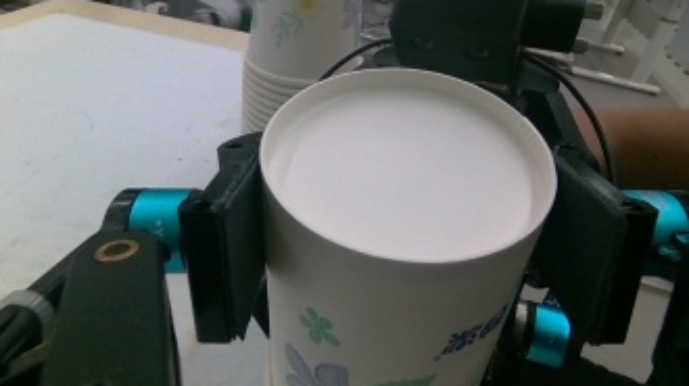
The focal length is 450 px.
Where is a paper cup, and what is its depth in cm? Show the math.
Position in the image: (408, 167)
Opposite edges: (268, 239), (533, 239)
Apparent size = 533 - 268 = 265 px
Real size ≈ 4.4 cm
Distance = focal length * real size / apparent size = 450 * 4.4 / 265 = 7.5 cm
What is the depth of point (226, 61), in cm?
50.6
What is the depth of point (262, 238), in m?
0.088
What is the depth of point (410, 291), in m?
0.067
